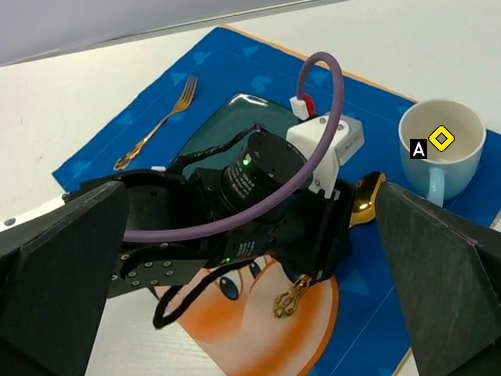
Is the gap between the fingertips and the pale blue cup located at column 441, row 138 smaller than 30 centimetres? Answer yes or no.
No

